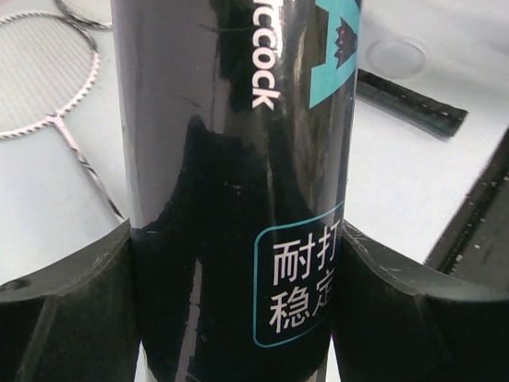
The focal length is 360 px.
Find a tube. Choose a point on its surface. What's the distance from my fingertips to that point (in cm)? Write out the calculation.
Where the fingertips would meet: pixel (239, 217), depth ≈ 14.9 cm
Tube: pixel (236, 40), depth ≈ 7.1 cm
Forward = object depth − fingertip depth = 7.1 − 14.9 = -7.8 cm
Right of the fingertips ≈ 0.0 cm
Down from the fingertips ≈ -4.4 cm
Distance = √(forward² + right² + down²) = √((-7.8)² + 0.0² + (-4.4)²) = 9.0 cm
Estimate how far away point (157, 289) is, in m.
0.096
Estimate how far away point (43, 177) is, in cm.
41.3
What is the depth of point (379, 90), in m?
0.406
